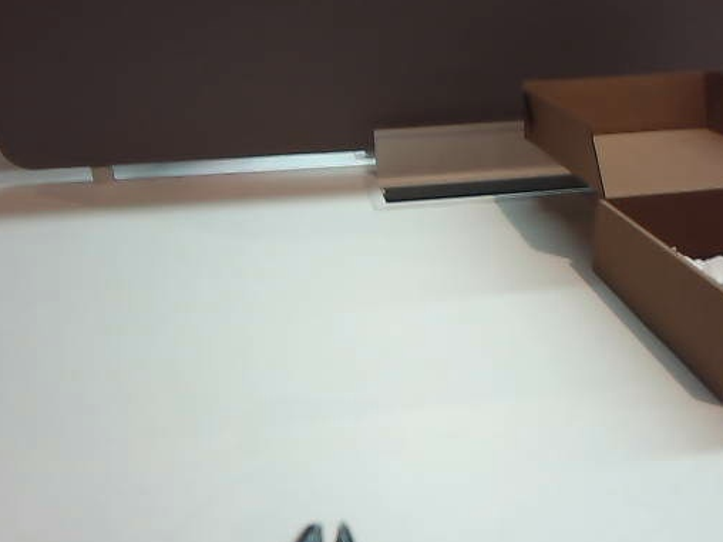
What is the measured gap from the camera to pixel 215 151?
2.505 feet

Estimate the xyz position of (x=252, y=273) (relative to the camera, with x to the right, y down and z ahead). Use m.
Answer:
(-0.091, 0.003, 0.543)

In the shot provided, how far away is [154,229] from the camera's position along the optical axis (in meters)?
0.642

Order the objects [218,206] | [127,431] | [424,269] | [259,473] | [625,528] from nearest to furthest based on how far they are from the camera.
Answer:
[625,528] < [259,473] < [127,431] < [424,269] < [218,206]

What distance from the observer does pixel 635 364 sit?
40.1 centimetres

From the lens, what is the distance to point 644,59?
0.749 metres

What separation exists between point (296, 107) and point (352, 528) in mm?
546

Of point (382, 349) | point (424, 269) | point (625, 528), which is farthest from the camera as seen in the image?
point (424, 269)

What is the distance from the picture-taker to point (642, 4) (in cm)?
71.9

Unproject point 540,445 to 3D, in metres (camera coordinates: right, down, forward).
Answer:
(0.096, 0.094, 0.339)

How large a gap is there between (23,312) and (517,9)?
1.869 feet

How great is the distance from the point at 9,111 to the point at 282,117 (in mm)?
290

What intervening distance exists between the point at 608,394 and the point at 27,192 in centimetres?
66.9

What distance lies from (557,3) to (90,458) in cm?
64.2

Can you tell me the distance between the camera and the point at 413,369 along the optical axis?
0.409 m

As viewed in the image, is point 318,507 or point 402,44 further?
point 402,44

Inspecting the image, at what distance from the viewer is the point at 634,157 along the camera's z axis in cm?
59.2

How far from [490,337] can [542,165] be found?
0.389 metres

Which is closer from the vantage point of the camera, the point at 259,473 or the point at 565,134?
the point at 259,473

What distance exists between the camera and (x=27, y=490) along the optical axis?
1.094 feet

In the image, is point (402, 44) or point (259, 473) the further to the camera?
point (402, 44)

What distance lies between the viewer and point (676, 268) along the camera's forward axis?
1.299ft

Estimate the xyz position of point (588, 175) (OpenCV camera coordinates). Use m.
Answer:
(0.182, -0.076, 0.514)
